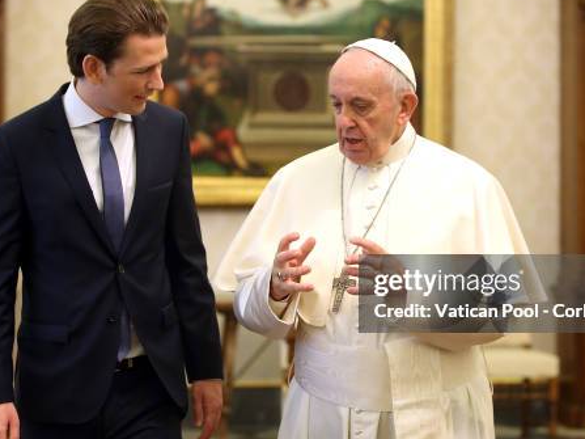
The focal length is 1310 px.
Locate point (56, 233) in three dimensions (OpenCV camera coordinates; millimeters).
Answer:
(-559, 34, 3113)

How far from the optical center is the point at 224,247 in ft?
29.1

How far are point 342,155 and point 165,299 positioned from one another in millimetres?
685

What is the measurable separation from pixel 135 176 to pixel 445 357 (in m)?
0.89

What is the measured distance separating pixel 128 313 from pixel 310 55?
228 inches

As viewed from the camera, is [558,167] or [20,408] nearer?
[20,408]

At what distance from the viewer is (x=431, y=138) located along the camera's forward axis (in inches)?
349

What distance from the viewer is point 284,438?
3.39m

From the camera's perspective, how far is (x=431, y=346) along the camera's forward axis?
324 centimetres

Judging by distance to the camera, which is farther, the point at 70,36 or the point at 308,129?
the point at 308,129

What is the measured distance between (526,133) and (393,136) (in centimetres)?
587

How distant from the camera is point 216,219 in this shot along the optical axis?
8.82 m

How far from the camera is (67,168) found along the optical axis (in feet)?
10.3

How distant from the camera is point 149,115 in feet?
10.9

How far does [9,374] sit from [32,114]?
0.63 meters

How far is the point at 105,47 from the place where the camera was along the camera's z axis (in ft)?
10.1

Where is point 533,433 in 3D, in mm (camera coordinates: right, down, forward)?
(1575, 1395, 8602)

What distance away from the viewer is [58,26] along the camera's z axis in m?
8.65

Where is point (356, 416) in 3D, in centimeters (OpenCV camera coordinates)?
(16, 49, 326)

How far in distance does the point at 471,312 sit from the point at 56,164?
3.42ft

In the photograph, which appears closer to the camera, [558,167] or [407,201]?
[407,201]
